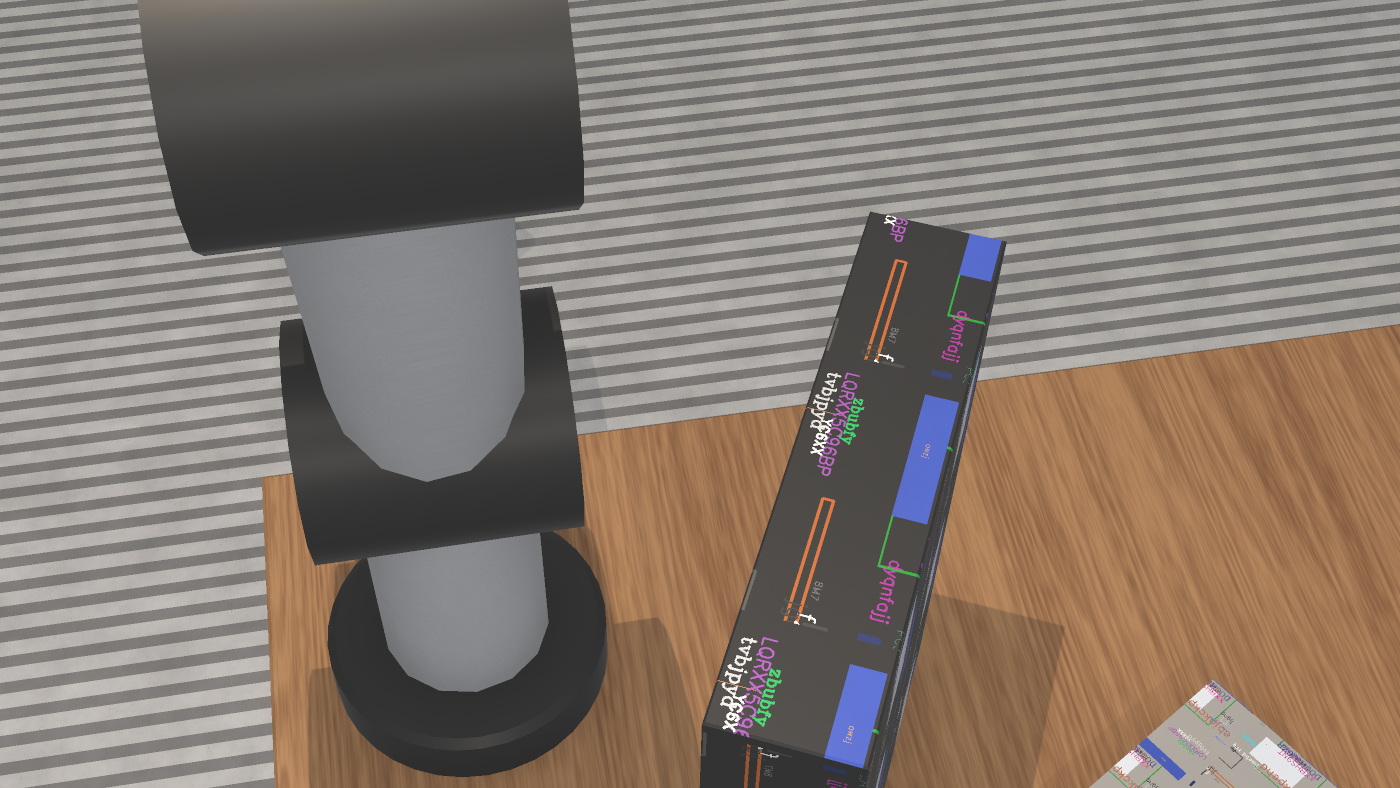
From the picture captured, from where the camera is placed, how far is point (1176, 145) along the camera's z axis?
85.70 inches

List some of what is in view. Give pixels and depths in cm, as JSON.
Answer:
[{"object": "box", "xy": [857, 521], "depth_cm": 60.5}]

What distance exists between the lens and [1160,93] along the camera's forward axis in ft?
7.321

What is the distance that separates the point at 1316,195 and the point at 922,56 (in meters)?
0.495

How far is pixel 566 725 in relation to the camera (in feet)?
2.857

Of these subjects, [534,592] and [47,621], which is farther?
[47,621]

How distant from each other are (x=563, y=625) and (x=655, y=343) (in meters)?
1.110

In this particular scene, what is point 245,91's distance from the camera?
1.569 ft

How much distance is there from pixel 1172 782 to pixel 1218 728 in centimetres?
3.8

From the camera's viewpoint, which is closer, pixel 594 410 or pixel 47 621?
pixel 47 621

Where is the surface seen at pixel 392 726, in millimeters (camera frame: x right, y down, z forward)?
(-141, 153, 848)

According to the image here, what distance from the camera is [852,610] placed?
58.4cm

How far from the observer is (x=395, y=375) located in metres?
0.630

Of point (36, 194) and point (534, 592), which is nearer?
point (534, 592)

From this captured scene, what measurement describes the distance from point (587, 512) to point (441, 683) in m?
0.145

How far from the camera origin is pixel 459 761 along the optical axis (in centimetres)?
85.3

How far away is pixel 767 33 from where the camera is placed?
7.507 feet

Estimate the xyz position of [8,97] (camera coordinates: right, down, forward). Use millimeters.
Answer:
(-823, -353, 2198)
